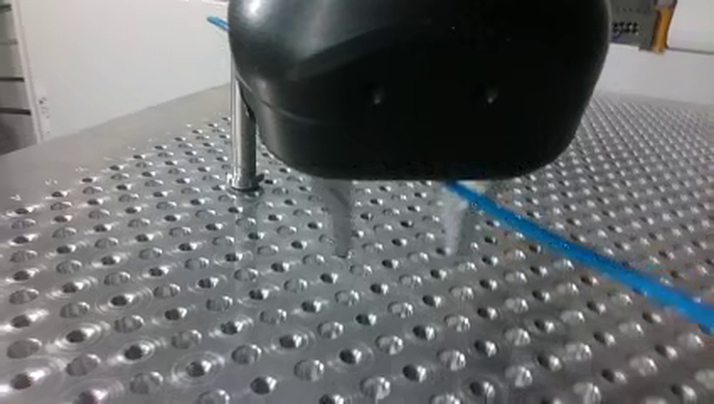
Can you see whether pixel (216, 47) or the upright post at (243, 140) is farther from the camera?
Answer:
Pixel (216, 47) is further away.
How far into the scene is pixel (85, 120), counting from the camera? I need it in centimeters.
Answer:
That's 140.3 cm.
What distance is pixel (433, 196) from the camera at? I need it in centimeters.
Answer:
Roughly 27.9 cm from the viewpoint.
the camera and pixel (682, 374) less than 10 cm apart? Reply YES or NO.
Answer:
NO
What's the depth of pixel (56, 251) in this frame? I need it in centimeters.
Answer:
Roughly 19.7 cm.
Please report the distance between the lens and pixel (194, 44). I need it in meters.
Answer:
About 1.231 m from the camera.
